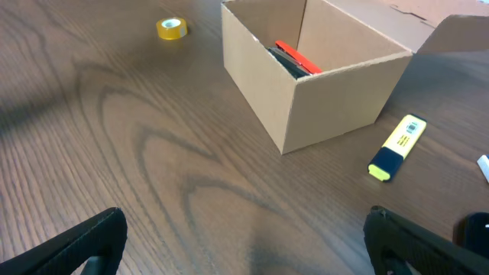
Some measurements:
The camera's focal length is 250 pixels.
Question: Suppose the image is mirrored across its vertical midline. Is the yellow tape roll then left or right of centre?
Answer: right

Question: If the lid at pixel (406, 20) is struck on the side facing toward the yellow tape roll, which way does it get knocked from the camera's view, right or left?
Answer: right

Question: After spinning the image half a turn, is the lid on the right-hand side?
Answer: no

